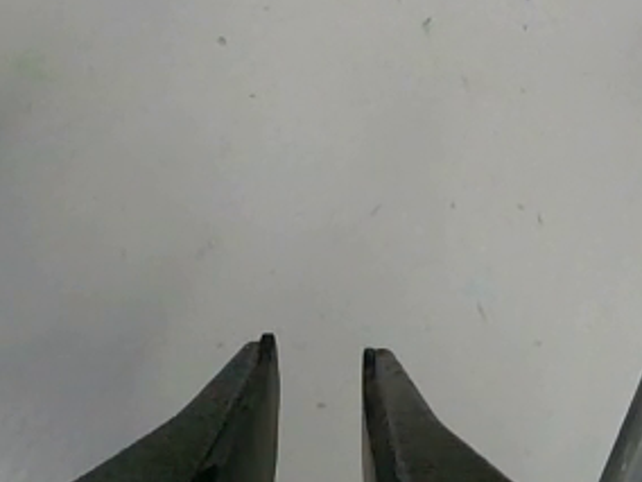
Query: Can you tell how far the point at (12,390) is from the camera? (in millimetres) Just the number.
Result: 278
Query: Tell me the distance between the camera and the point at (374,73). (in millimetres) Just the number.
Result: 369
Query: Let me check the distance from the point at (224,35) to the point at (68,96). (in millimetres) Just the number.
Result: 65
